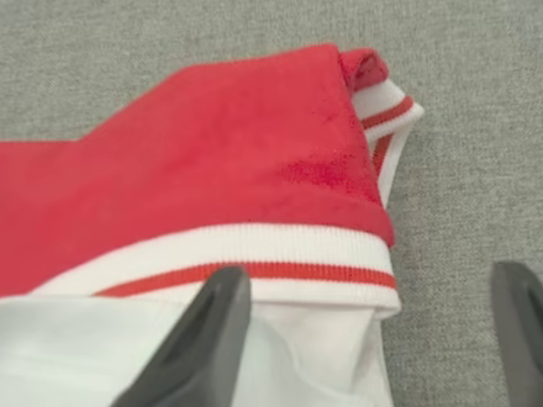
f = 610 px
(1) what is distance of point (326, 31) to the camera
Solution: About 209 mm.
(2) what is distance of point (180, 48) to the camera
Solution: About 221 mm.
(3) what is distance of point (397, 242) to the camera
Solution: About 165 mm.
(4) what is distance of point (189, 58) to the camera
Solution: About 218 mm.
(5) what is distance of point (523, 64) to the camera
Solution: About 182 mm.
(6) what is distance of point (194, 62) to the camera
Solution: About 217 mm.
